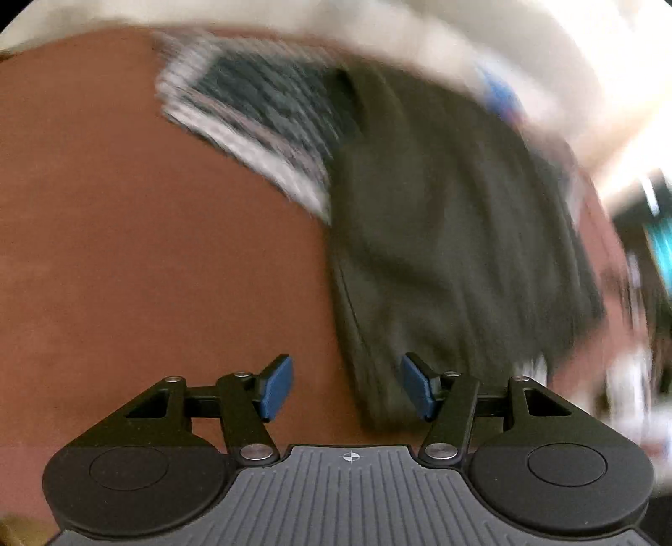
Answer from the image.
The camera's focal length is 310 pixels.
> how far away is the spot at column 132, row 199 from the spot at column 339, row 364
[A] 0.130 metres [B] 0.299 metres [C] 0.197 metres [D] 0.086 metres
C
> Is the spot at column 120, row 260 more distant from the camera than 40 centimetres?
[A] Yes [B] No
B
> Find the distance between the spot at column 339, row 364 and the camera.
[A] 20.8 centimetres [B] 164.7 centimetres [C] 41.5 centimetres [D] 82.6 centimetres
A
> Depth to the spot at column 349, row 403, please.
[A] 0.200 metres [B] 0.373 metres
A
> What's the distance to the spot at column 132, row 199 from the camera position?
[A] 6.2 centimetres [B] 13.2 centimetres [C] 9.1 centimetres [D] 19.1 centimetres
D
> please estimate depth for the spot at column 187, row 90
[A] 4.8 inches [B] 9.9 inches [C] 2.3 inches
B
